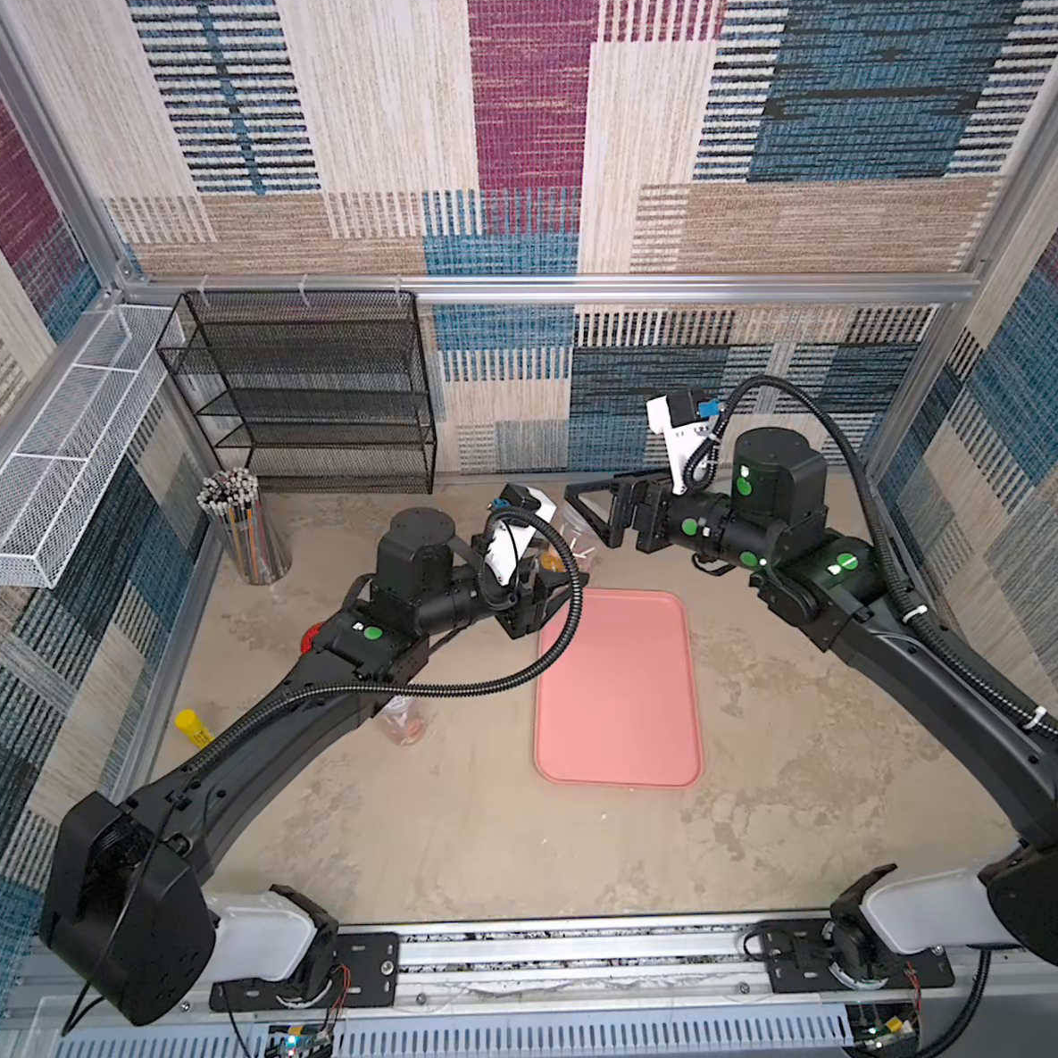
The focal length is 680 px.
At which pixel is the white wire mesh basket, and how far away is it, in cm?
(26, 529), 71.6 cm
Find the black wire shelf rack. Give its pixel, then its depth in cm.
(295, 390), 111.8 cm
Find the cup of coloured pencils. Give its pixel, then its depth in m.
(264, 554), 1.047 m
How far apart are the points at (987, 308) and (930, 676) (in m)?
0.756
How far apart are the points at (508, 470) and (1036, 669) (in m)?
0.851
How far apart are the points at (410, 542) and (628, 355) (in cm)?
65.5
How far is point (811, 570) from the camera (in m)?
0.524
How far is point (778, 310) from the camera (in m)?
1.027
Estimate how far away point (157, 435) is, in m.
1.070
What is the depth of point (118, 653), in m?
0.946
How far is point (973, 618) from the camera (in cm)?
100.9
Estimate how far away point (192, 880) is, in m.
0.407
